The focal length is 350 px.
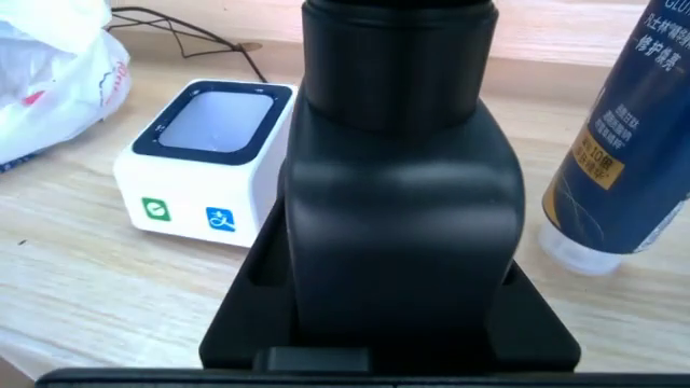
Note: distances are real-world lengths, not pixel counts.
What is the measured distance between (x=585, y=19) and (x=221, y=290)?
1.574 feet

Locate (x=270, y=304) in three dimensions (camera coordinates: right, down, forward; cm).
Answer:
(-1.6, 2.4, 7.6)

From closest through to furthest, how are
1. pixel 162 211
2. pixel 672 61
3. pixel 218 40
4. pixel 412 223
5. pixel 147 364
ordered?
pixel 412 223 < pixel 672 61 < pixel 147 364 < pixel 162 211 < pixel 218 40

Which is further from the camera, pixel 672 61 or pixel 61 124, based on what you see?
pixel 61 124

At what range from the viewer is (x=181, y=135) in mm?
229

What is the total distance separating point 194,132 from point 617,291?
0.901 ft

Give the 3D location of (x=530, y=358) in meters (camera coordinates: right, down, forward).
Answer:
(0.035, 0.031, 0.066)

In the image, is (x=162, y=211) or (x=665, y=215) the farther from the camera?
(x=162, y=211)

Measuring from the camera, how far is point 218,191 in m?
0.203

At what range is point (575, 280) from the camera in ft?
0.690

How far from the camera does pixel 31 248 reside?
237 mm

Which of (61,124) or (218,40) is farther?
(218,40)

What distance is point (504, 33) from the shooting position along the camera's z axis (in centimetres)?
44.1

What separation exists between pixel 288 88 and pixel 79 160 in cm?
21.1

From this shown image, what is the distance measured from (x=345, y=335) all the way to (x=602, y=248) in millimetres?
180

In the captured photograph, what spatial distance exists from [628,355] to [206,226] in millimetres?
239

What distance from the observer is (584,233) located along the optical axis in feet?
0.617

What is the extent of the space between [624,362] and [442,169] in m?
0.191

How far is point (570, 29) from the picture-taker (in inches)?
16.45

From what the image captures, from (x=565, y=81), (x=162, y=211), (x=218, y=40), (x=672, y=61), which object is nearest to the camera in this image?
(x=672, y=61)

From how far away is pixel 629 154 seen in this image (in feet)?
0.524

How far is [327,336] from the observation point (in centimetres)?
7.0

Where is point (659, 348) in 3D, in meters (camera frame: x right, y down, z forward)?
(0.159, 0.078, 0.180)
